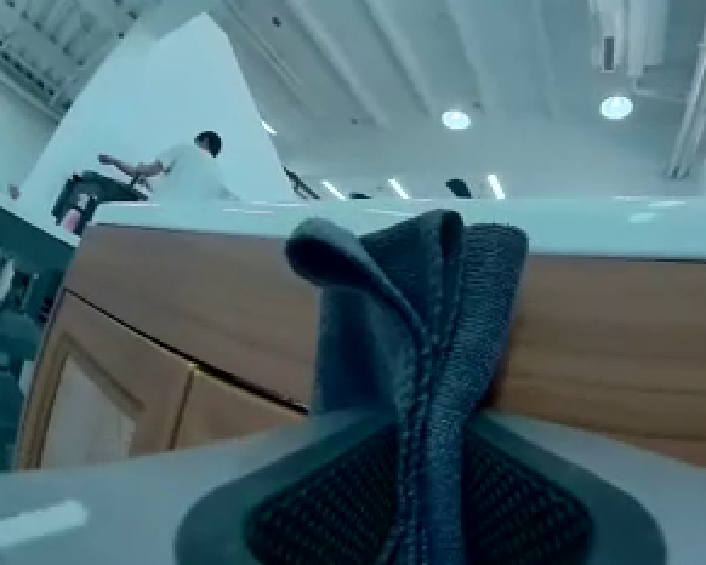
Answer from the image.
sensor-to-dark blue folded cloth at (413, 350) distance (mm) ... 102
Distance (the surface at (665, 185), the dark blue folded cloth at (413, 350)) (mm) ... 7317
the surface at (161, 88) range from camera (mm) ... 3239
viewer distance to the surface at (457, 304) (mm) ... 100
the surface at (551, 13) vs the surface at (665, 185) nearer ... surface at (551, 13)
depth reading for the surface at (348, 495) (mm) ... 88
